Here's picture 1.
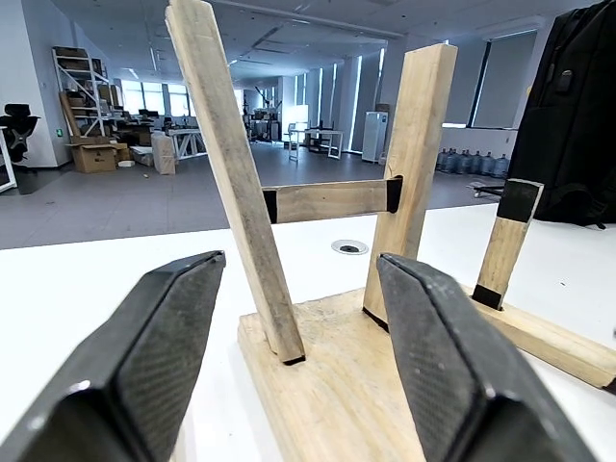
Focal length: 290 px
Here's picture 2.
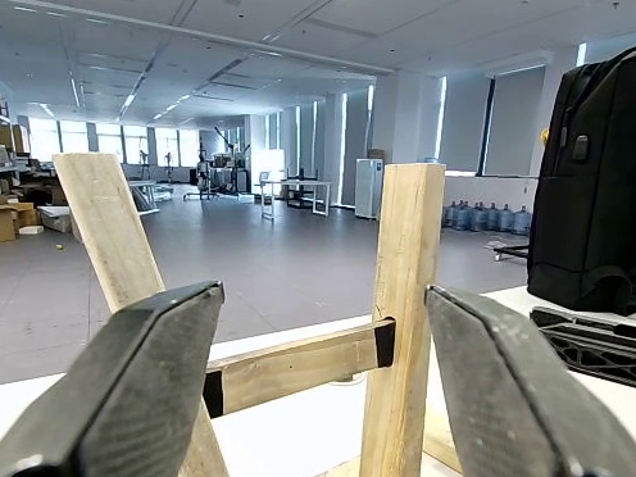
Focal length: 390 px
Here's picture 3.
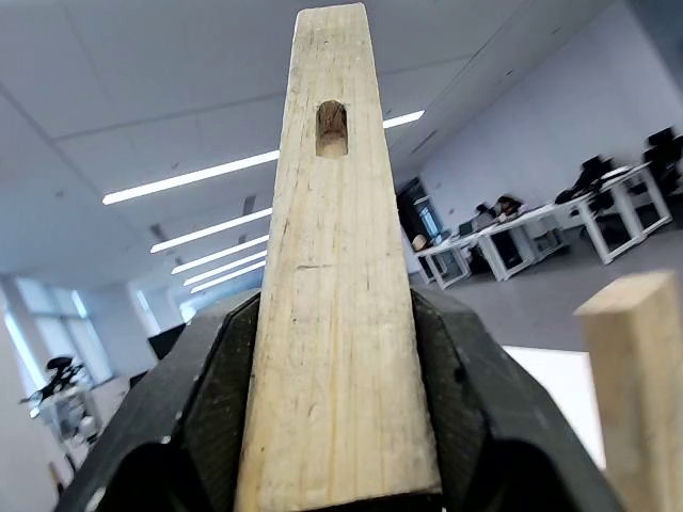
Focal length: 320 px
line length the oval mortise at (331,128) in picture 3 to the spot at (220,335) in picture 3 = 0.08 m
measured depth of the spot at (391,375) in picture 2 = 0.22 m
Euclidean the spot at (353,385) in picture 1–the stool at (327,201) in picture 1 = 0.12 m
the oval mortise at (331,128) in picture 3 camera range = 0.11 m
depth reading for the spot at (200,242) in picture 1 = 0.44 m
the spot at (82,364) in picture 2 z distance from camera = 0.06 m
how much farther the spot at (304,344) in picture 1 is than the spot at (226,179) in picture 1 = 0.06 m
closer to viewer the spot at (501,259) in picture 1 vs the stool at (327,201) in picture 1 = The stool at (327,201) in picture 1
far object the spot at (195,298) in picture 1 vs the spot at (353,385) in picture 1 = The spot at (353,385) in picture 1
